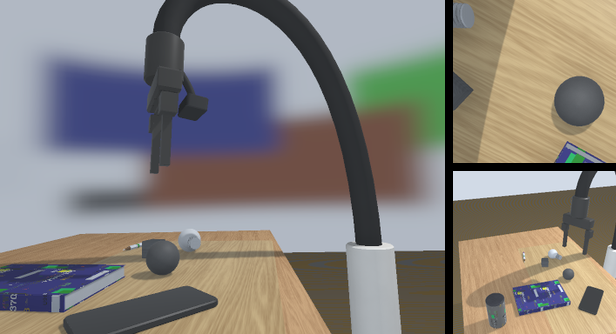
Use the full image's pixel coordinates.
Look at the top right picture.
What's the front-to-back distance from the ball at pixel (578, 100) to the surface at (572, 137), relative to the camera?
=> approximately 6.4 cm
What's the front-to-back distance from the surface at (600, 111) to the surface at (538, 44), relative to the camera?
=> approximately 5.2 cm
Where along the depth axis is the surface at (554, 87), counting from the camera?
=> approximately 28.1 cm
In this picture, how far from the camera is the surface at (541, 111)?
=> approximately 28.9 cm
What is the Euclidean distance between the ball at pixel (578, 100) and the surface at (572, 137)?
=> approximately 8.3 cm
